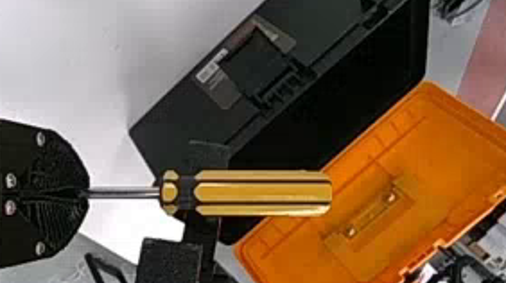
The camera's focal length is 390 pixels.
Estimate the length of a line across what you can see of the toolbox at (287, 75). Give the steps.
Real size ~ 21.2 cm
Endpoints: (241, 26), (350, 142)
Size in the image = sqrt((350 - 241)**2 + (142 - 26)**2) = 159 px
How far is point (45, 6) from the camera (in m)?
0.35
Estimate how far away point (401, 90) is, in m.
0.52
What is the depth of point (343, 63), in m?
0.56
